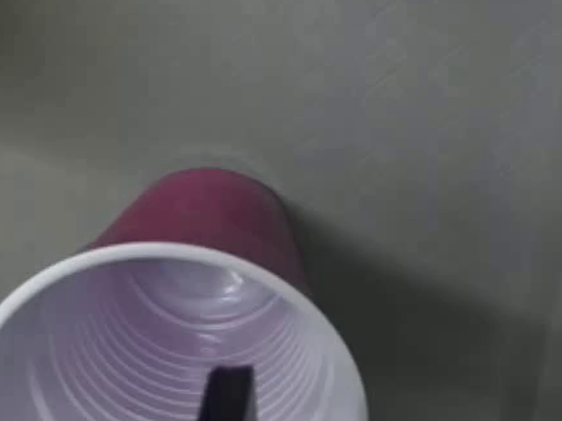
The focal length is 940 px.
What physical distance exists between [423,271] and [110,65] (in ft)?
0.411

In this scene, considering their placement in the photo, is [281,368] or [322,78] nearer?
[281,368]

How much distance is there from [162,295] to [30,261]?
0.047 meters

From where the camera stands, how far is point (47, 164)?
0.320 m

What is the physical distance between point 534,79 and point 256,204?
101 millimetres

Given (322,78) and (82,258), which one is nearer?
(82,258)

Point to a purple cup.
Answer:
(203, 212)

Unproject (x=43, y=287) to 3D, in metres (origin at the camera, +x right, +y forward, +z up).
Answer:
(-0.050, 0.201, -0.016)

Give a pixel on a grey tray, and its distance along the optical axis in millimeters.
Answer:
[403, 31], 302 millimeters

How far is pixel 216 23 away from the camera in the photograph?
0.303m

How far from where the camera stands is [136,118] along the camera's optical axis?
0.314 meters

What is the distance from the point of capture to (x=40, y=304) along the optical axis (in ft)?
0.714

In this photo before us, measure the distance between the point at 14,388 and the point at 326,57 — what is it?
14.2cm

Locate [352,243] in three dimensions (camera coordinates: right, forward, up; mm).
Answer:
(25, 325, -12)

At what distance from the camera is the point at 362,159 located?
0.316 m

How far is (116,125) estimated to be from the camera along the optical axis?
12.38 inches

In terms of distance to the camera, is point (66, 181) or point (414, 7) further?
point (66, 181)

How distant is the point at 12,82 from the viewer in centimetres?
31.2

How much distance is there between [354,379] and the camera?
0.207 metres
